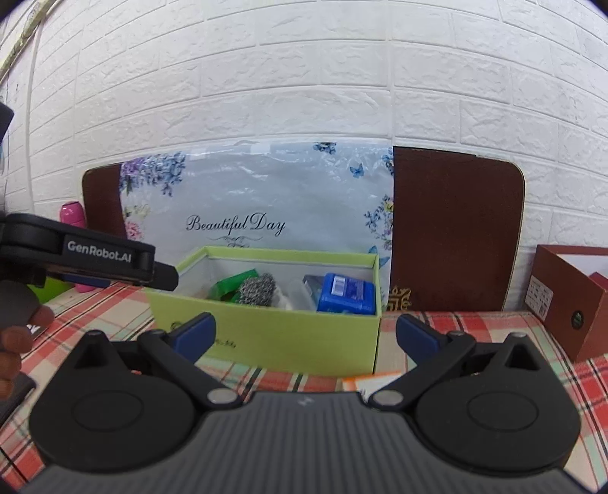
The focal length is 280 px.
[request] nearer the camera? the spot at pixel column 193, row 293 or the spot at pixel column 467, row 189
Answer in a sentence.
[reply] The spot at pixel column 467, row 189 is the nearer one.
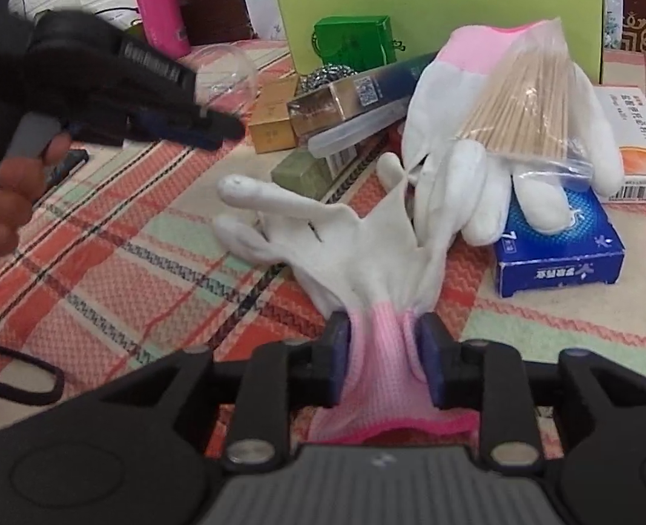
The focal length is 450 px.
[request] nearer the camera? the spot at pixel column 612, row 79 or the spot at pixel column 290, row 257
Answer in a sentence.
[reply] The spot at pixel column 290, row 257 is the nearer one.
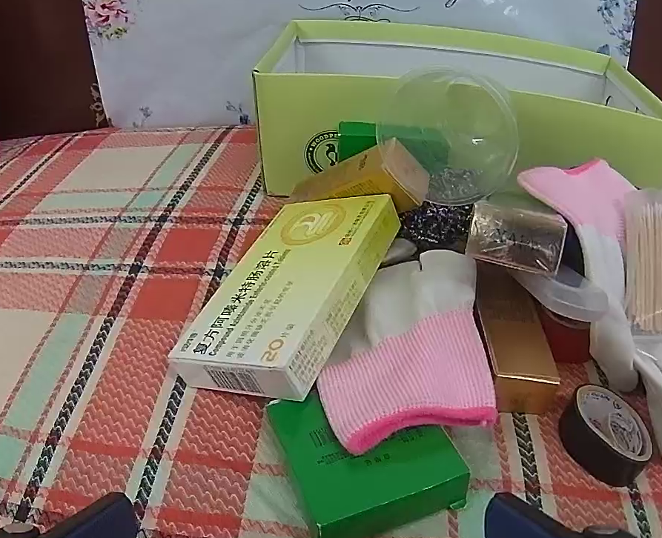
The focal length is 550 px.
[request] nearer the camera? the spot at pixel column 175, row 355 or the spot at pixel column 53, row 58
Answer in a sentence.
[reply] The spot at pixel column 175, row 355 is the nearer one.
